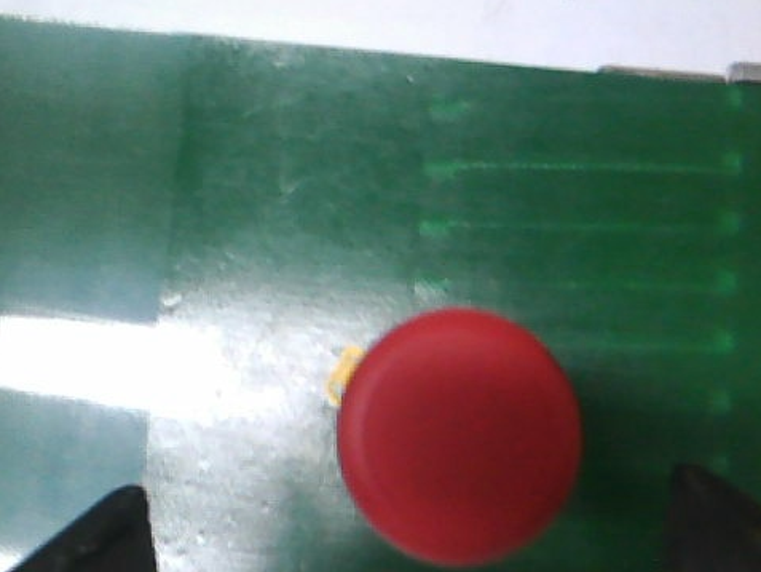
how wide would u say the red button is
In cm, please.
4.3 centimeters
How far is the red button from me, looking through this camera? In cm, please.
13.5 centimeters
